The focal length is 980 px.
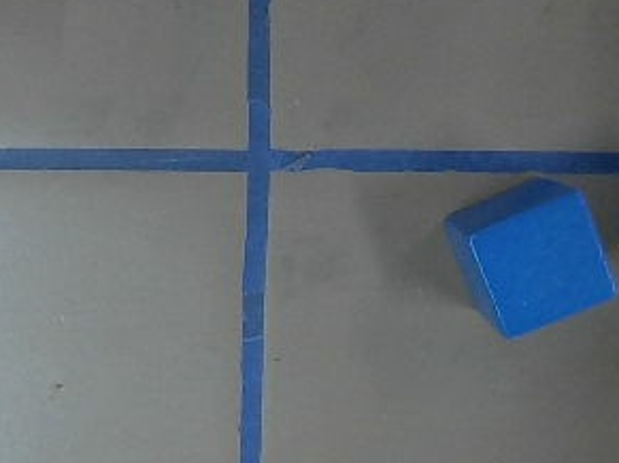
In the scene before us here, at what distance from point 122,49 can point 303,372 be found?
0.565 feet

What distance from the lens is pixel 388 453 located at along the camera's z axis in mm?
481

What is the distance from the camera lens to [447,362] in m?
0.475

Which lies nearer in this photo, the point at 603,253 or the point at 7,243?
the point at 603,253

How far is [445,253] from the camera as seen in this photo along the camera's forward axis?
1.531 feet

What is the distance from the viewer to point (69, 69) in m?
0.440

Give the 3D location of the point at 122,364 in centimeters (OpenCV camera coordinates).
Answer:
(-9.0, 6.4, 46.4)

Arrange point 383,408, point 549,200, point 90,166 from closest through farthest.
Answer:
point 549,200 < point 90,166 < point 383,408

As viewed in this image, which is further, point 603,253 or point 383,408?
point 383,408

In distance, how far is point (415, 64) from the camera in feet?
1.483

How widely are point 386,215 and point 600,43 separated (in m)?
0.119

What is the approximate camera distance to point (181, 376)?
467 millimetres

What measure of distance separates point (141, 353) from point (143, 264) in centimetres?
4.4

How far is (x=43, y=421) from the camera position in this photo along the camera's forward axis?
46.5 centimetres

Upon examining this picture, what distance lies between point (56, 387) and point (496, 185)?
8.96 inches

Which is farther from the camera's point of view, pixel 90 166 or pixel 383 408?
pixel 383 408

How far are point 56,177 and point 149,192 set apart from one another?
0.144 feet

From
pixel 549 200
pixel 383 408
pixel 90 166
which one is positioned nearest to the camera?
pixel 549 200

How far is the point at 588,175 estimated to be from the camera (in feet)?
1.528

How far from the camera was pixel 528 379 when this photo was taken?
18.88 inches

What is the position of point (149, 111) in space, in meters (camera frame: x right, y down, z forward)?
(-0.072, -0.055, 0.446)

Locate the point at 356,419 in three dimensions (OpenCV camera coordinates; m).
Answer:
(0.023, 0.091, 0.476)

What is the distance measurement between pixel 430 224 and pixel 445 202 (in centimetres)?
1.2
